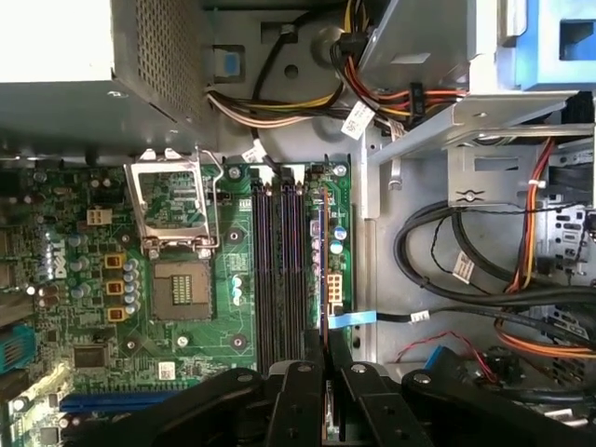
Is the spot at pixel (x=119, y=47) more in the foreground than the spot at pixel (x=176, y=375)? Return a boolean.
Answer: true
Has the empty processor socket at (x=182, y=290) got more than 20 centimetres of space between it and the camera? Return a boolean.
Answer: true
Between the spot at pixel (x=146, y=157) and the spot at pixel (x=48, y=112), what's closest to the camera?
Answer: the spot at pixel (x=48, y=112)
How far is the spot at pixel (x=460, y=18) from me, looking through this camera? Use cm.
Answer: about 14.9 centimetres
What's the distance to the spot at pixel (x=477, y=382) from the camera position? Use cm.
Answer: about 22.5 centimetres
Camera distance of the spot at pixel (x=493, y=377)? Use cm.
Answer: about 23.0 centimetres
